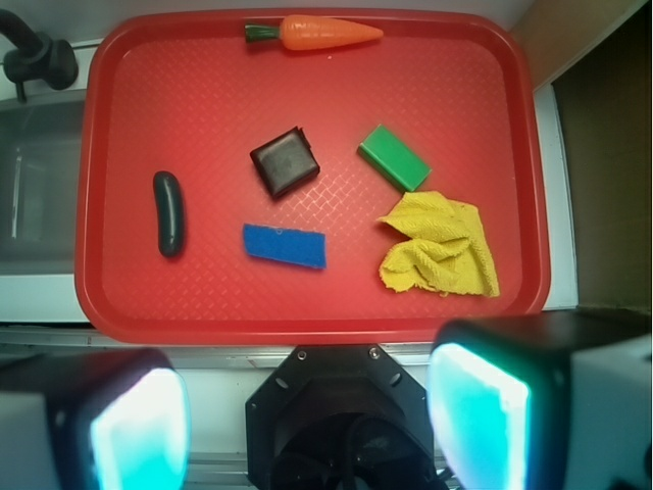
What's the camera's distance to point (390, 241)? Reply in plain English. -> Close to 29.6 cm.
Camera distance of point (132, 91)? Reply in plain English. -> Roughly 30.3 cm from the viewpoint.
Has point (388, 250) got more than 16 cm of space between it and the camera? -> yes
